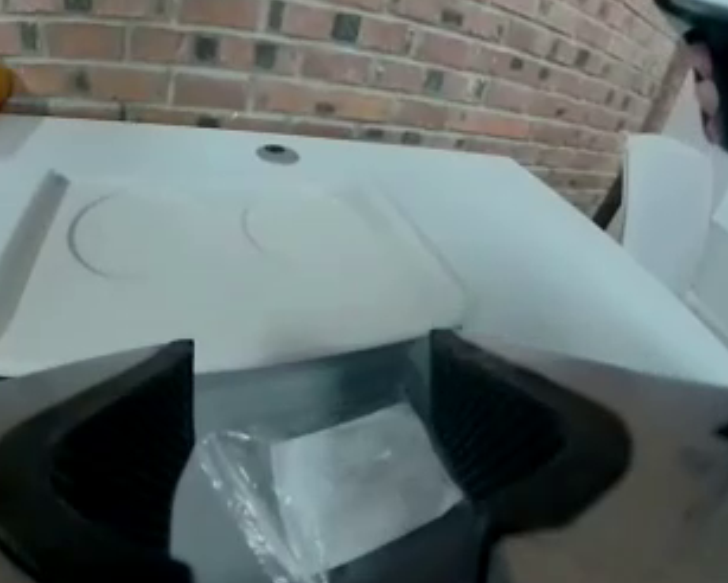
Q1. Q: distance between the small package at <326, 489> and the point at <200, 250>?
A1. about 14.3 cm

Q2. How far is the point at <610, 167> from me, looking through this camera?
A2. about 92.9 cm

